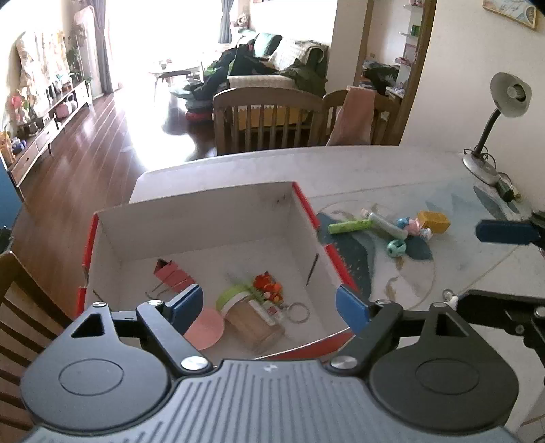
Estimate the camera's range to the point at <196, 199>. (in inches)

13.0 in

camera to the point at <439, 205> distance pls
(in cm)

52.9 cm

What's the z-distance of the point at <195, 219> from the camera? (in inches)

13.9 in

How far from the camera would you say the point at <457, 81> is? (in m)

0.842 m

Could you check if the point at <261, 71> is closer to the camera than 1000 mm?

No

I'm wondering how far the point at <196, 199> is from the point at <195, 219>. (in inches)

1.4 in

